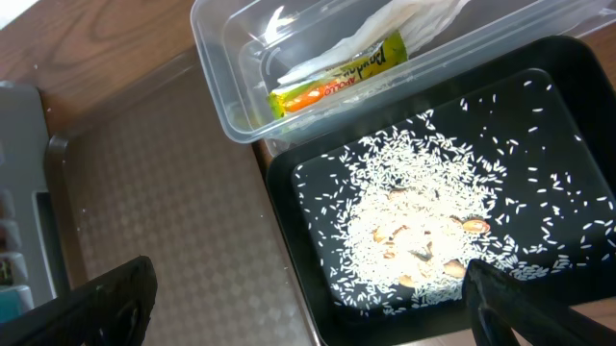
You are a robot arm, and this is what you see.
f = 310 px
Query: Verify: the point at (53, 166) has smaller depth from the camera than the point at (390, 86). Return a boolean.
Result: False
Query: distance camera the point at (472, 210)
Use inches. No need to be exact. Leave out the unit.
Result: 11
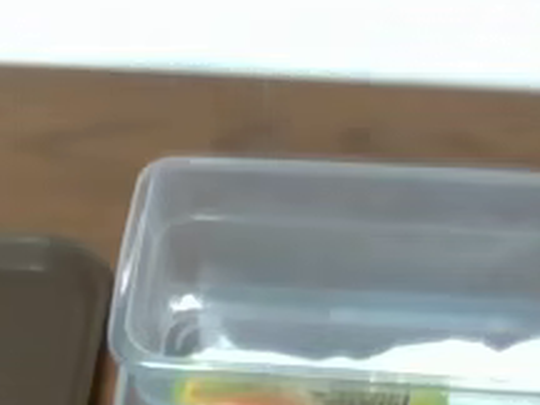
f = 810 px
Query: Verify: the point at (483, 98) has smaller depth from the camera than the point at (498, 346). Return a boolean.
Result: False
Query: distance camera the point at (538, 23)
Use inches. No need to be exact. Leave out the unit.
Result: 25
